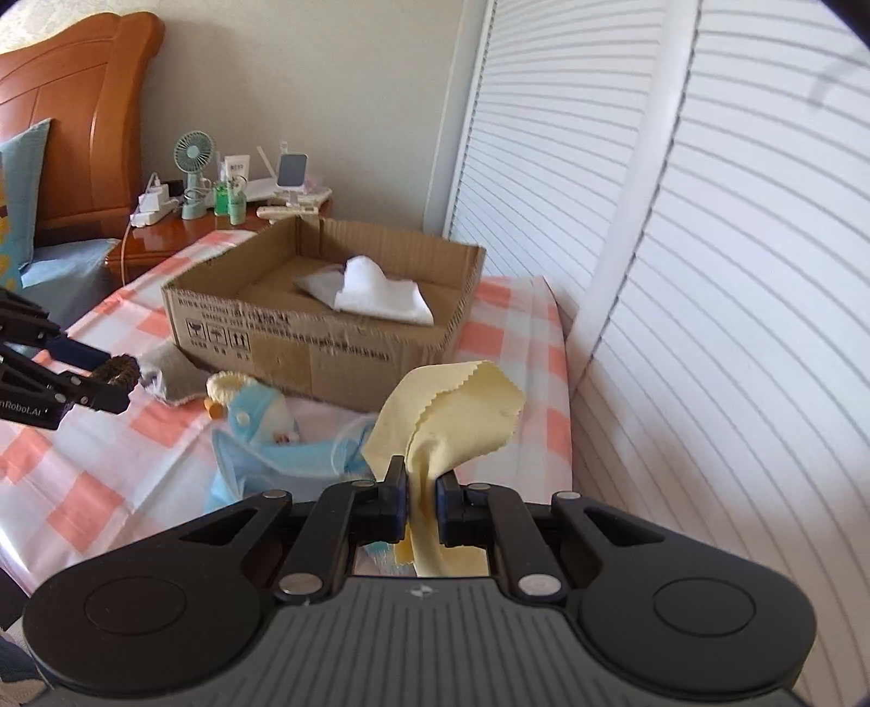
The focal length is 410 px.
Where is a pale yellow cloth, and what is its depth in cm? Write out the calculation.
Position in the image: (445, 416)
Edges: (414, 564), (456, 363)
Apparent span = sqrt((456 - 414)^2 + (564 - 363)^2) = 205 px
Real span: about 6.9 cm
Distance from the camera = focal length * real span / apparent span = 410 * 6.9 / 205 = 13.8 cm
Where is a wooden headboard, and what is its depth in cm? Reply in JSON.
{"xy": [98, 175], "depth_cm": 64.2}
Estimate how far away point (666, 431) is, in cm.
30.5
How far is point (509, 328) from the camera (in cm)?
44.9
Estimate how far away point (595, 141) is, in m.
0.43
